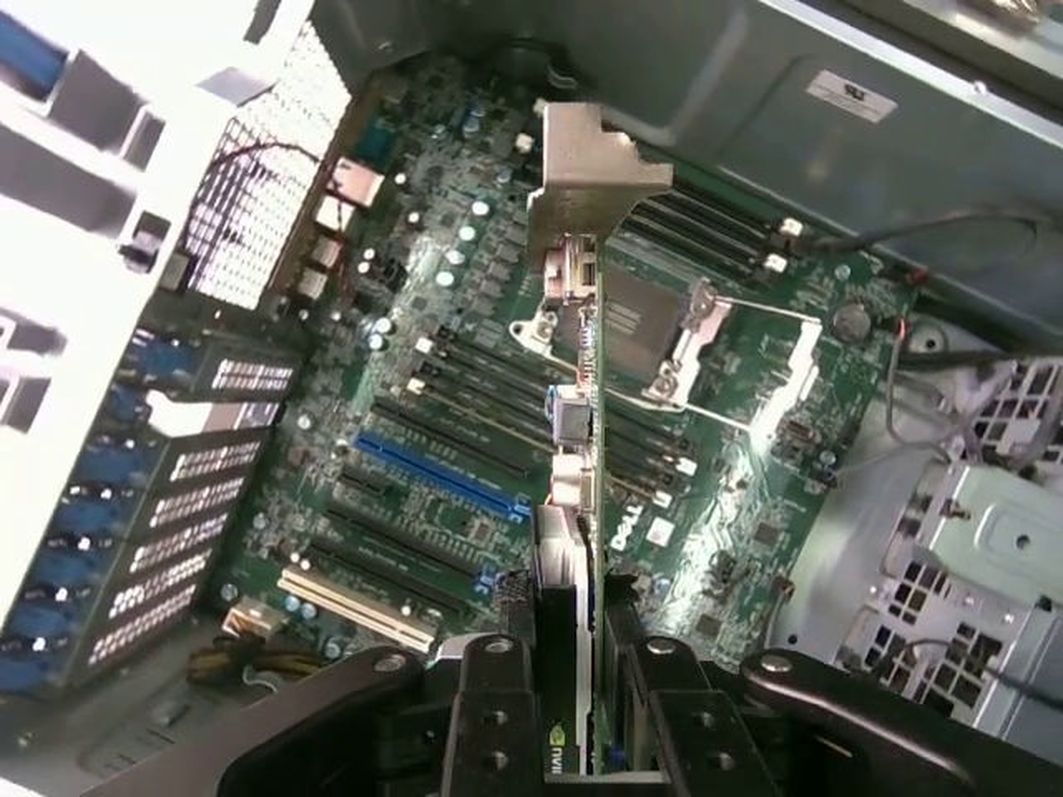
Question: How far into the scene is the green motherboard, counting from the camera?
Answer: 0.347m

